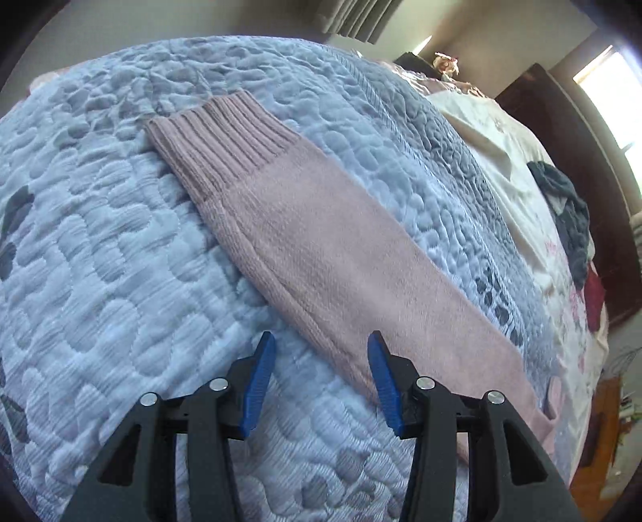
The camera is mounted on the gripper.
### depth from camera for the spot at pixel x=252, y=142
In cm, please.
About 14.6 centimeters

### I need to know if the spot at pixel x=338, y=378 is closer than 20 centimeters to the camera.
Yes

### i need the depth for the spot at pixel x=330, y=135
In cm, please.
About 18.0 centimeters

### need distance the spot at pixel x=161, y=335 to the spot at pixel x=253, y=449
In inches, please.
About 2.6 inches

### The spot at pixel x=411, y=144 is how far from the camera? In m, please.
About 0.251 meters

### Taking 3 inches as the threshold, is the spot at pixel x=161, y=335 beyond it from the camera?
Yes

